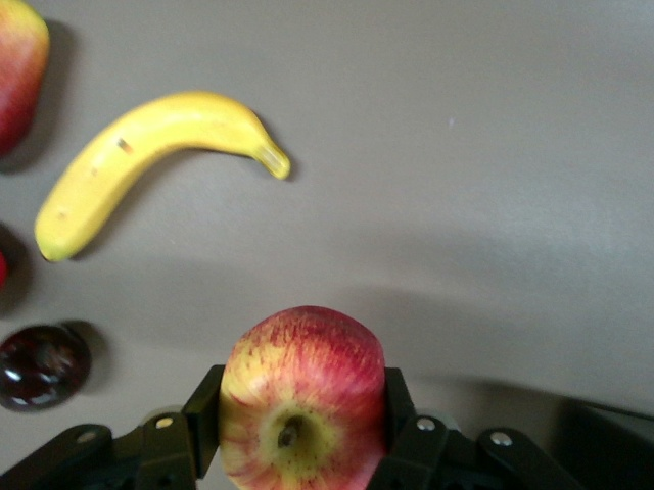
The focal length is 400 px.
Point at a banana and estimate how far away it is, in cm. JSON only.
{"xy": [171, 123], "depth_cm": 26.3}
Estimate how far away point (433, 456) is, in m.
0.096
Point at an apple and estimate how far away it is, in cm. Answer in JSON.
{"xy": [302, 407], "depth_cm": 12.7}
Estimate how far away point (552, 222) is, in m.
0.305
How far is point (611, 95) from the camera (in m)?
0.297
